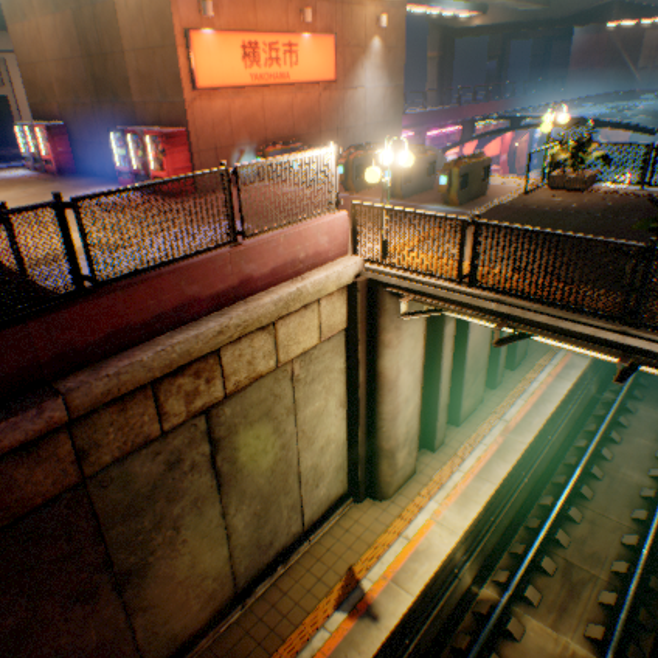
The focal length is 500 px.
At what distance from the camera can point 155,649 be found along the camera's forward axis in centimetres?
866

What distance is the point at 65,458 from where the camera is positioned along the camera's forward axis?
629cm

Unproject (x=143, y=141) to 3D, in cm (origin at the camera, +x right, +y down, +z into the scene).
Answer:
(-598, -603, 1570)

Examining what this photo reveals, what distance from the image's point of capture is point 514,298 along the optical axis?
26.6ft

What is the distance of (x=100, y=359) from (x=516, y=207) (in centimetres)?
1113

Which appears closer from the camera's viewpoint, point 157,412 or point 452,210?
point 157,412

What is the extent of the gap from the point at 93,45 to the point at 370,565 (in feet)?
61.2

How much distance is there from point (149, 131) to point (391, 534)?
1359 centimetres

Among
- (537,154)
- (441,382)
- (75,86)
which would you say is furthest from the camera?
(537,154)

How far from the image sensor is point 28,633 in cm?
664

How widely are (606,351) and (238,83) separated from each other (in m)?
13.7

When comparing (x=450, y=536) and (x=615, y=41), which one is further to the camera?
(x=615, y=41)

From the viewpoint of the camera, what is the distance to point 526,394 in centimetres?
1639

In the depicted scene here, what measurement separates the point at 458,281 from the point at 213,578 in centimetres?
710

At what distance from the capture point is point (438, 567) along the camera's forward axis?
431 inches

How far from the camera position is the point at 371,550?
11.2 metres

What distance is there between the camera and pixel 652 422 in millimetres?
16928

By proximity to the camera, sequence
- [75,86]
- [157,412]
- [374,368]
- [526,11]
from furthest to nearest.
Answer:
1. [526,11]
2. [75,86]
3. [374,368]
4. [157,412]

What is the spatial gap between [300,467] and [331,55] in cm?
1576

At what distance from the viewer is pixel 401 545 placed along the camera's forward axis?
1135 centimetres

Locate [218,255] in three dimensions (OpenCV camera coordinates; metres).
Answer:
(-1.72, -1.14, 7.58)

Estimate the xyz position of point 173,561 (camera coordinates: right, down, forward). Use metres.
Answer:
(-2.65, 3.91, 8.37)

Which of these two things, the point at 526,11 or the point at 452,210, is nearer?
the point at 452,210
